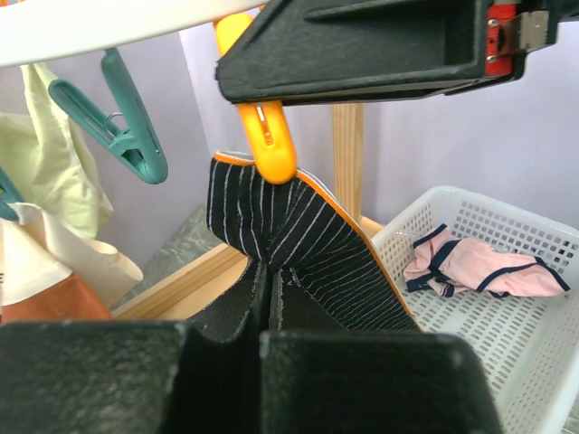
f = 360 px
Who is nearer to the camera, the teal clip at column 127, row 136 or the white basket at column 517, row 362? Tell me briefly.

The closer one is the teal clip.

Is the pink cloth at column 480, row 271 set back farther from the camera than the underwear at column 289, row 227? Write 1 for yes and 0 for no.

1

The orange clip at column 267, row 145 and point column 489, row 383: which is further from the camera? Tell me briefly.

Point column 489, row 383 is farther.

Q: distance between the orange clip at column 267, row 145 and the pink cloth at column 480, row 271? Tell me briefly.

roughly 50.8 centimeters

